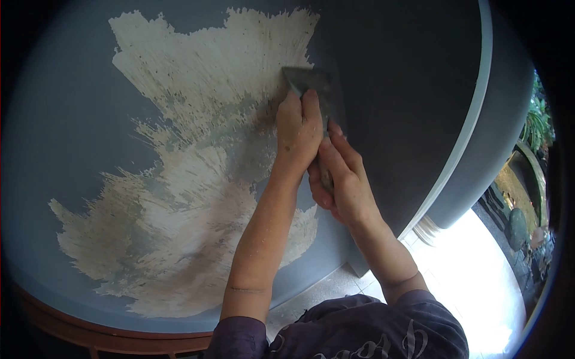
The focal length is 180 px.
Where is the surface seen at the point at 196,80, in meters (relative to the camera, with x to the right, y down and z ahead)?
(-0.092, -0.119, 0.164)

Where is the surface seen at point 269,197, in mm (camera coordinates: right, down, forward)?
(-12, 11, 221)

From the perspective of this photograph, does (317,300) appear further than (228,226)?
Yes

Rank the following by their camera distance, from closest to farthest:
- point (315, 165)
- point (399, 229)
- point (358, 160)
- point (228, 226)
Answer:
point (358, 160) → point (315, 165) → point (228, 226) → point (399, 229)

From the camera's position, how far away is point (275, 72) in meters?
0.202

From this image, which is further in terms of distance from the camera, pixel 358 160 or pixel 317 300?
pixel 317 300

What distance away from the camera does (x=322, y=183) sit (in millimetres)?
212

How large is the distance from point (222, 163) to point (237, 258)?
0.143m

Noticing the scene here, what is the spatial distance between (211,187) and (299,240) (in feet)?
1.266

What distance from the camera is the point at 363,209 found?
18.1 cm

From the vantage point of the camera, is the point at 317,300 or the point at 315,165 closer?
the point at 315,165

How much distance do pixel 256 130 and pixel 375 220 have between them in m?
0.196

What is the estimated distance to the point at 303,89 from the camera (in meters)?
0.208

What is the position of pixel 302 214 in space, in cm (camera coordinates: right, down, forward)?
(6.0, 7.0, 47.7)

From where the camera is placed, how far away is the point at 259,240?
23.6cm

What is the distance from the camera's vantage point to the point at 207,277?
17.97 inches

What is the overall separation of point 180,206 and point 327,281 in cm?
152.6

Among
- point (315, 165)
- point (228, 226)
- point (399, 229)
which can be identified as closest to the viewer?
point (315, 165)

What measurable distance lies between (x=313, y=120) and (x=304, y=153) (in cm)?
3.9

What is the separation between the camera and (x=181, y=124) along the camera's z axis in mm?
189

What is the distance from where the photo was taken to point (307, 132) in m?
0.188

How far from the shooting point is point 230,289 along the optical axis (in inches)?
10.15

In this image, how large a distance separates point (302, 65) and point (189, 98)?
15.3cm
